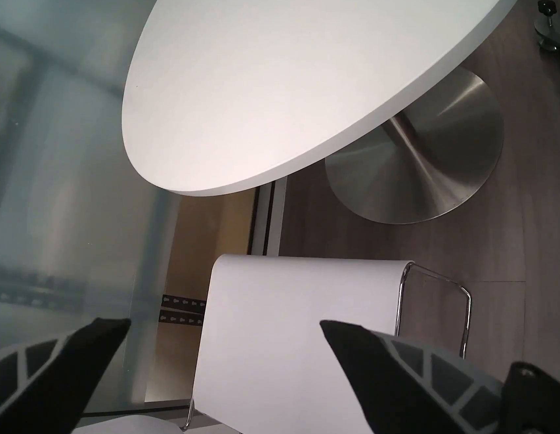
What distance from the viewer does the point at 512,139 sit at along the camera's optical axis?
900mm

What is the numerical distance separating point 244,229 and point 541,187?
0.945 m

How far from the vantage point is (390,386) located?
0.079 meters

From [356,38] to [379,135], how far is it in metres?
0.885

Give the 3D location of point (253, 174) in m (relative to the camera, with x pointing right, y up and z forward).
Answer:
(-0.027, 0.049, 0.362)

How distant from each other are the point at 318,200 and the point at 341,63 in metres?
0.918

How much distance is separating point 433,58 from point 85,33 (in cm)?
93.2

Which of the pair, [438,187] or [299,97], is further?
[438,187]

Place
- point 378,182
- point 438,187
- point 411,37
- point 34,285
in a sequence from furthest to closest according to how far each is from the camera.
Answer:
1. point 378,182
2. point 438,187
3. point 34,285
4. point 411,37

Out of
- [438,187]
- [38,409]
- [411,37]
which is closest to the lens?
[38,409]

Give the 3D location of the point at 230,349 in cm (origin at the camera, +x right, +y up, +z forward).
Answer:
(-9.8, -28.3, 65.4)

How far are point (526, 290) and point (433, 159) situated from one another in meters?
0.454

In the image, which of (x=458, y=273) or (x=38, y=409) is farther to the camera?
(x=458, y=273)

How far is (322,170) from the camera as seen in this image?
127.2cm

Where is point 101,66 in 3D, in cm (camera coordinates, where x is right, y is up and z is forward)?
(-49.7, 44.0, 83.2)

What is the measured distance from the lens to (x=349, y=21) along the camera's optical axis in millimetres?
343

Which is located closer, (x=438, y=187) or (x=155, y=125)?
(x=155, y=125)

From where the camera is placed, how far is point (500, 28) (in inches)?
39.19

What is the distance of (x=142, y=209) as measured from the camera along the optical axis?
0.898 m

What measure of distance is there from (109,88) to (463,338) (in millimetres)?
1191

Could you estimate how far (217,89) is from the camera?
18.35 inches

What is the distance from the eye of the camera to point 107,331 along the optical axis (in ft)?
0.300

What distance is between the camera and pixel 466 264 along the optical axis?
88.1 centimetres
